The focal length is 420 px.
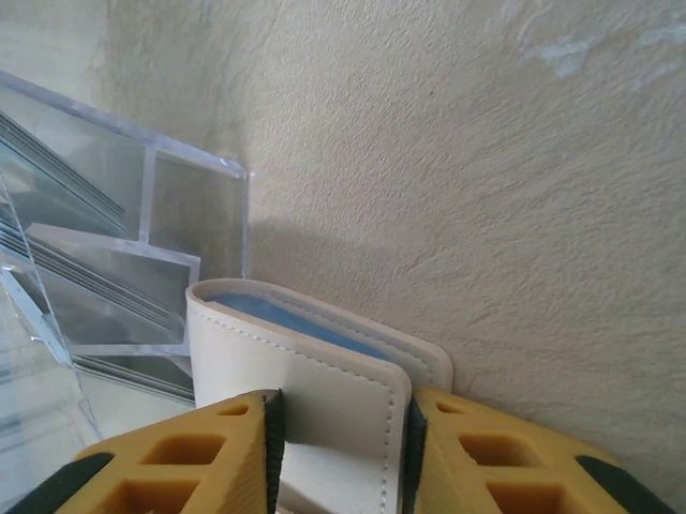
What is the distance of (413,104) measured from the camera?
0.282ft

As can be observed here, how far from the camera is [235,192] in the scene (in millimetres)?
134

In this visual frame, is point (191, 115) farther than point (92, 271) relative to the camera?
Yes

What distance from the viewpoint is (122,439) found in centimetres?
6.8

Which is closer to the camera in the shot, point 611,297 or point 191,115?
point 611,297

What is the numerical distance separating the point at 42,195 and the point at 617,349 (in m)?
0.127

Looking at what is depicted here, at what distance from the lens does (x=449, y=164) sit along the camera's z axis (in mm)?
83

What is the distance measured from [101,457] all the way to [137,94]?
15.3 cm

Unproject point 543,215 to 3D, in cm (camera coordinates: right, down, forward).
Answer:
(3.5, -0.7, 7.2)

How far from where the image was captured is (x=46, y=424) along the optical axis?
1.447 feet

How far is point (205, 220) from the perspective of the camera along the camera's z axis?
0.146 metres

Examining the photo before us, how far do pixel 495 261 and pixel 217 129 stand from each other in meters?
0.099

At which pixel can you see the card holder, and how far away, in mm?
(311, 353), 86 mm

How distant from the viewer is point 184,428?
7.2 centimetres

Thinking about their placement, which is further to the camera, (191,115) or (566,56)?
(191,115)

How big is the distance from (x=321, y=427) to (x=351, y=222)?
0.154 feet

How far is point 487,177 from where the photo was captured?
0.255 ft

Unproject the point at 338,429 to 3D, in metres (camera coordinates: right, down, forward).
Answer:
(0.000, 0.036, 0.086)
